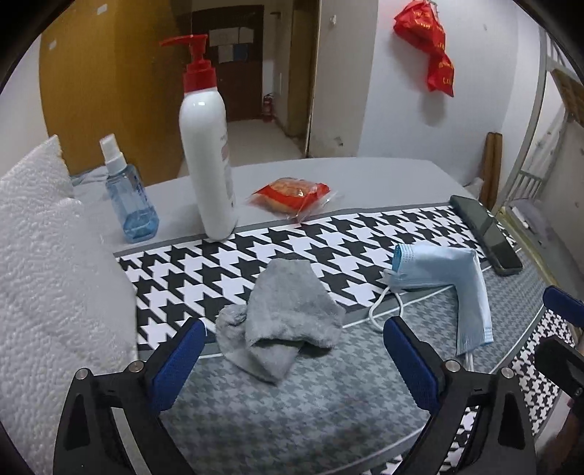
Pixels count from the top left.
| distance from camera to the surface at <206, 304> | 7 inches |
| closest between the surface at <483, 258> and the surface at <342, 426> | The surface at <342, 426> |
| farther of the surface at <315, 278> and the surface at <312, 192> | The surface at <312, 192> |
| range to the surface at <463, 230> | 10 inches |
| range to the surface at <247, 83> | 103 inches |
